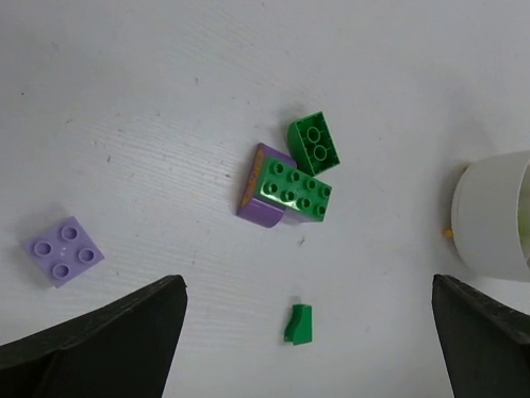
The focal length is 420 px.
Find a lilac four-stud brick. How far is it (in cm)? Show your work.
Position in the image: (63, 250)
Endpoints: (49, 228), (79, 275)
Size in the image = √((79 - 49)² + (275 - 228)²) = 56 px
True size ≈ 3.1 cm
Depth = focal length × true size / size in the image = 420 × 3.1 / 56 = 23.2 cm
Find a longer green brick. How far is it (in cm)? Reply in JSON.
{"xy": [296, 189], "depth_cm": 32.9}
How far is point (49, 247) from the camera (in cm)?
23.9
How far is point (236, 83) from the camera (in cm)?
32.7
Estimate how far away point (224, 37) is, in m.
0.32
